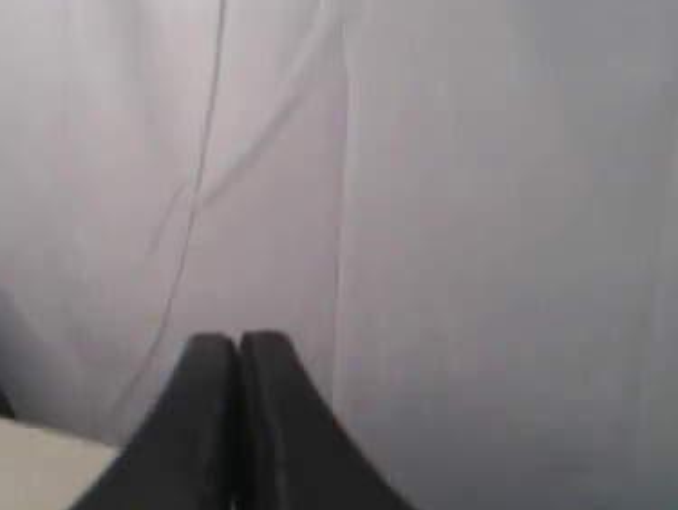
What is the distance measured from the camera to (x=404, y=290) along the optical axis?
796mm

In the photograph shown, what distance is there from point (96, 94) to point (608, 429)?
55.1 centimetres

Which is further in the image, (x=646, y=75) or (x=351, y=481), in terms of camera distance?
(x=646, y=75)

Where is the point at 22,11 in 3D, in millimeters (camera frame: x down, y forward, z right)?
(-247, 868, -323)

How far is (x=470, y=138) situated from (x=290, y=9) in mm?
192

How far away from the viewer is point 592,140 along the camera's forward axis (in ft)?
2.317

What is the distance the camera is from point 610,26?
0.679 m

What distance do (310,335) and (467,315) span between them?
15.0 cm

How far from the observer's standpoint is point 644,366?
0.740m

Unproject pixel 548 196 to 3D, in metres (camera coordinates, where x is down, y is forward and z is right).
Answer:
(-0.048, 0.730, 0.165)

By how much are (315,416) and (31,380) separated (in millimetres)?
976

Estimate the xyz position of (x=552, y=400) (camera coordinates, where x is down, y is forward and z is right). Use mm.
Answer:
(117, 774, 172)

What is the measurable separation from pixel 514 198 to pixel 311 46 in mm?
214

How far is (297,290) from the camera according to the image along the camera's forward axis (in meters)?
0.835

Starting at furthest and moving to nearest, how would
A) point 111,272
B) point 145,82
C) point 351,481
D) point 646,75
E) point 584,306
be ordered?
point 111,272
point 145,82
point 584,306
point 646,75
point 351,481

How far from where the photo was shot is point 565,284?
2.443 ft

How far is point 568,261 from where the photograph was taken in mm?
738

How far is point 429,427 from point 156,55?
423 millimetres

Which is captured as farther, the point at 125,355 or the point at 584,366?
the point at 125,355

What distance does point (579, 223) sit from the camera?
727 mm

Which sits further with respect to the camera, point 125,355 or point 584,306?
point 125,355

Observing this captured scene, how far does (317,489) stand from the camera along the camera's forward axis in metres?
0.082

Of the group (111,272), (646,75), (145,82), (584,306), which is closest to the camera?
(646,75)
